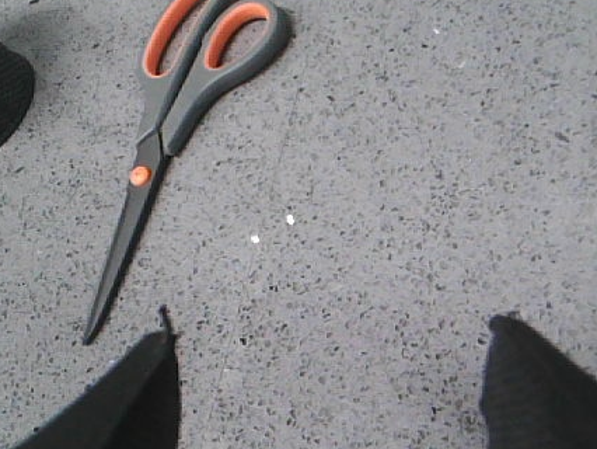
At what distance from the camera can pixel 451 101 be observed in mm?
293

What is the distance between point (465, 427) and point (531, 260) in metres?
0.07

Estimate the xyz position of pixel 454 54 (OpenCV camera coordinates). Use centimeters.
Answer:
(7.0, -7.7, 30.3)

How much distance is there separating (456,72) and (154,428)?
23.9cm

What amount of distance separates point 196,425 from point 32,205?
0.509 ft

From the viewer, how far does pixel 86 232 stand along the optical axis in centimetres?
34.1

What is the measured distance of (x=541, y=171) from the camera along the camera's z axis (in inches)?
10.42

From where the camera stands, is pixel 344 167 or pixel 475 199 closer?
pixel 475 199

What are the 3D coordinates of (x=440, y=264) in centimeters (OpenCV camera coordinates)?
(5.5, 1.6, 26.5)

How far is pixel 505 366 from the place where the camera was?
103mm

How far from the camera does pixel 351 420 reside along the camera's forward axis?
25.5 centimetres

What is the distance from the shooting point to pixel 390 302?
0.27 metres

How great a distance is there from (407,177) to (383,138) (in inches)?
0.93

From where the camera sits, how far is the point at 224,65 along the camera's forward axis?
337 millimetres

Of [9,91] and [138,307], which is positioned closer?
[138,307]

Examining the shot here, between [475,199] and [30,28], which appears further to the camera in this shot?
[30,28]

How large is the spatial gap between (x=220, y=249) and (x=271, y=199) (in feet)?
0.10

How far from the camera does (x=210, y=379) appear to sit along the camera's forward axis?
28.3 cm

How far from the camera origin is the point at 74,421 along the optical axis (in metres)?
0.09

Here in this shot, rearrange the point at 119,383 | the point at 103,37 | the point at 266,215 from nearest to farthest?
1. the point at 119,383
2. the point at 266,215
3. the point at 103,37

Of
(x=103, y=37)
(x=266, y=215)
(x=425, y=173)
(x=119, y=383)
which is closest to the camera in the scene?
(x=119, y=383)

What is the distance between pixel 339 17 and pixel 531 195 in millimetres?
138

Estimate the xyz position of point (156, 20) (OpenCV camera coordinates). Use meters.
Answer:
(-0.080, -0.115, 0.387)
